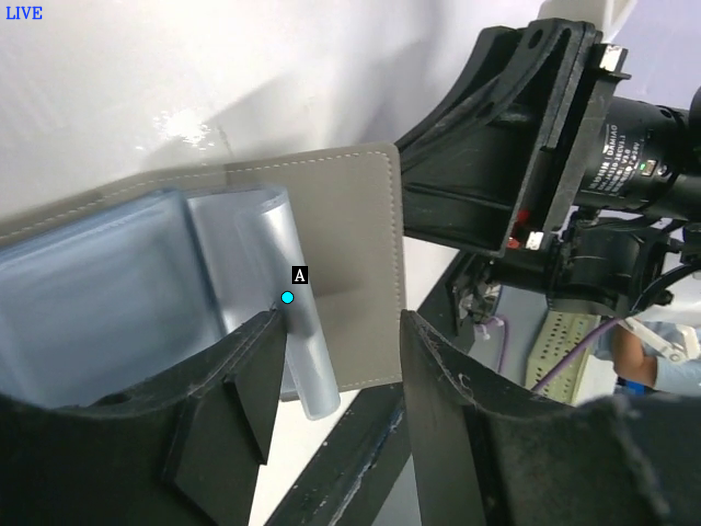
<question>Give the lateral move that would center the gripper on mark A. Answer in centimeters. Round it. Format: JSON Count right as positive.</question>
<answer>{"right_cm": -2}</answer>
